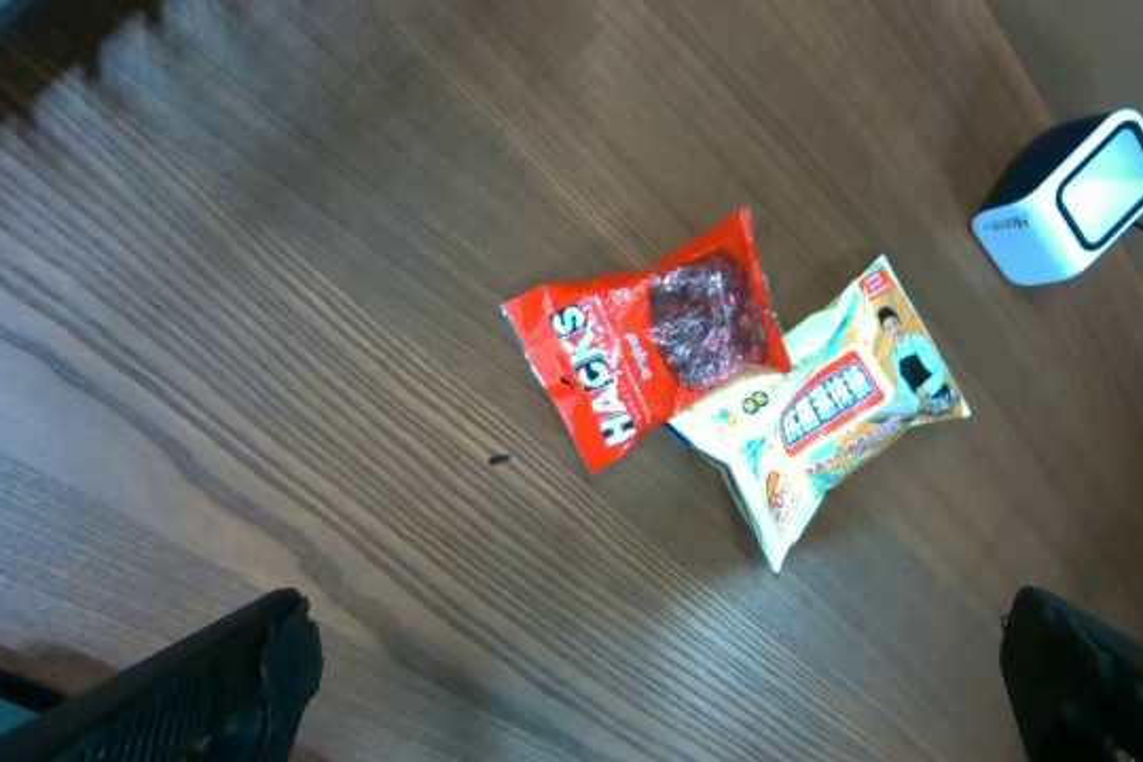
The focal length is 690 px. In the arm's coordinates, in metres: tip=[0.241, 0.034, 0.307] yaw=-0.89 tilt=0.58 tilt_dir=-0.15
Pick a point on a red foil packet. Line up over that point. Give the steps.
Red foil packet: at (633, 337)
Spot straight below the gripper: (408, 399)
Error right in the picture ≈ 0.123 m
Error up in the picture ≈ 0.036 m
Picture right, in the arm's axes = (cos(yaw), sin(yaw)) = (cos(-0.89), sin(-0.89)) = (0.629, -0.777)
Picture up, in the arm's axes = (-sin(yaw), cos(yaw)) = (0.777, 0.629)
Move = error right × picture right + error up × picture up = 0.123 × (0.629, -0.777) + 0.036 × (0.777, 0.629) = (0.105, -0.073) m
Target = tip + move = (0.241, 0.034) + (0.105, -0.073) = (0.346, -0.039) m
Length of the move = √(0.105² + (-0.073)²) = 0.128 m
Lined up to begin with (within 0.02 m)? 0.128 ≥ 0.02, so no
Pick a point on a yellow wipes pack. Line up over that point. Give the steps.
Yellow wipes pack: at (794, 426)
Spot straight below the gripper: (408, 399)
Error right in the picture ≈ 0.246 m
Error up in the picture ≈ -0.023 m
Picture right, in the arm's axes = (cos(yaw), sin(yaw)) = (cos(-0.89), sin(-0.89)) = (0.629, -0.777)
Picture up, in the arm's axes = (-sin(yaw), cos(yaw)) = (0.777, 0.629)
Move = error right × picture right + error up × picture up = 0.246 × (0.629, -0.777) + (-0.023) × (0.777, 0.629) = (0.137, -0.206) m
Target = tip + move = (0.241, 0.034) + (0.137, -0.206) = (0.378, -0.172) m
Length of the move = √(0.137² + (-0.206)²) = 0.247 m
Lined up to begin with (within 0.02 m)? 0.247 ≥ 0.02, so no
